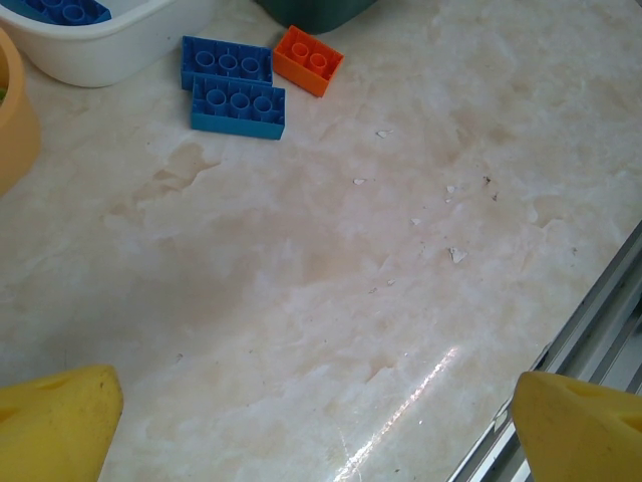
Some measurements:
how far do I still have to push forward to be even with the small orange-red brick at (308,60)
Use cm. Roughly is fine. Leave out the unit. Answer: 26
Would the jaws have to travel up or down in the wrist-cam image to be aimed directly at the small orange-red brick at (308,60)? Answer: up
